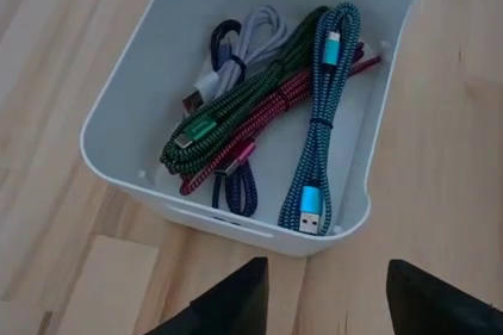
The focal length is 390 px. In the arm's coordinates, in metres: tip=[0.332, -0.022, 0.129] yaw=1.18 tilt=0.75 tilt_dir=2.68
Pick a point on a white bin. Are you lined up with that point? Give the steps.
White bin: at (131, 95)
Going straight down, the gripper lands at: (303, 330)
Gap right in the image ≈ -0.095 m
Gap up in the image ≈ 0.110 m
Image right, in the arm's axes = (cos(yaw), sin(yaw)) = (cos(1.18), sin(1.18)) = (0.381, 0.925)
Image up, in the arm's axes = (-sin(yaw), cos(yaw)) = (-0.925, 0.381)
Move = gap right * image right + gap up * image up = -0.095 * (0.381, 0.925) + 0.110 * (-0.925, 0.381) = (-0.138, -0.046) m
Target = tip + move = (0.332, -0.022) + (-0.138, -0.046) = (0.194, -0.068) m
Distance to move = sqrt((-0.138)^2 + (-0.046)^2) = 0.145 m
Lined up (within 0.02 m)? 0.145 >= 0.02, so no
